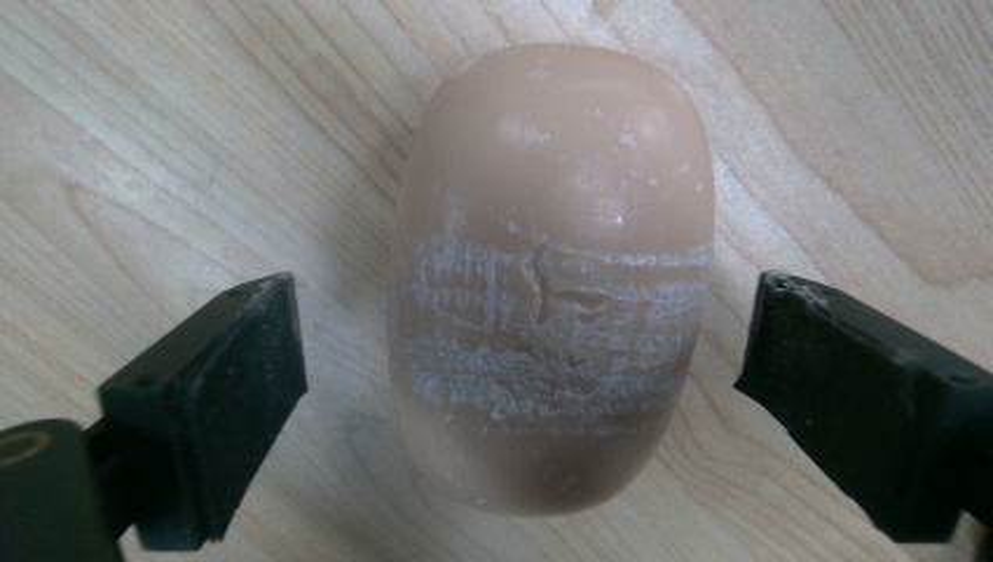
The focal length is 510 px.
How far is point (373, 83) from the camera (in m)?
0.100
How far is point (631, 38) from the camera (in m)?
0.097
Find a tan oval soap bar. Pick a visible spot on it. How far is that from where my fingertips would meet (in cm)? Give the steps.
Where the fingertips would meet: pixel (535, 310), depth ≈ 11.2 cm
Tan oval soap bar: pixel (556, 228), depth ≈ 7.0 cm
Forward = object depth − fingertip depth = 7.0 − 11.2 = -4.2 cm
Right of the fingertips ≈ -0.1 cm
Down from the fingertips ≈ -1.4 cm
Straight-line distance = √(forward² + right² + down²) = √((-4.2)² + (-0.1)² + (-1.4)²) = 4.4 cm
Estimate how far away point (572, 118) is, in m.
0.069
